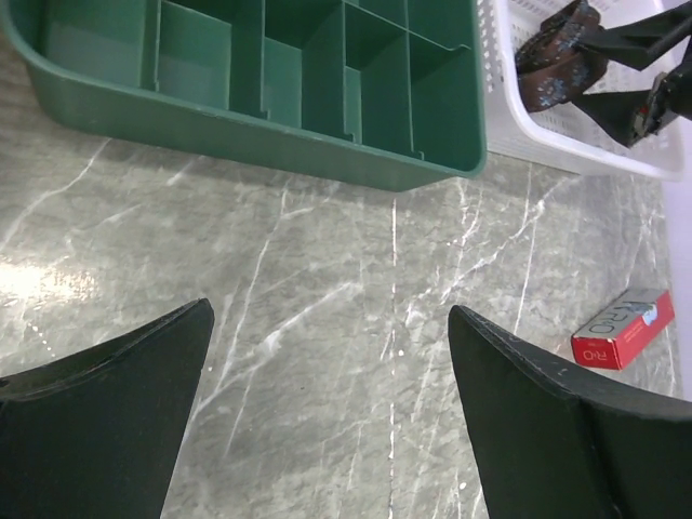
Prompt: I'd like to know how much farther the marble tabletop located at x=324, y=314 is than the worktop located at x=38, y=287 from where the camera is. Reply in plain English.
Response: I'd say 9.8 centimetres.

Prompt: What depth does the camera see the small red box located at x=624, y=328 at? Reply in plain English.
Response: It's about 49.4 centimetres away.

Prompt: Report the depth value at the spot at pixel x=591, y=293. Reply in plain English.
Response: About 55.5 centimetres from the camera.

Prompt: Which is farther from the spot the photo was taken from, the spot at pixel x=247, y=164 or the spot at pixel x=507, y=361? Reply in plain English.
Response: The farther one is the spot at pixel x=247, y=164.

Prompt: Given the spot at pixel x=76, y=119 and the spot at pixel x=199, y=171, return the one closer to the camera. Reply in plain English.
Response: It looks like the spot at pixel x=76, y=119 is nearer.

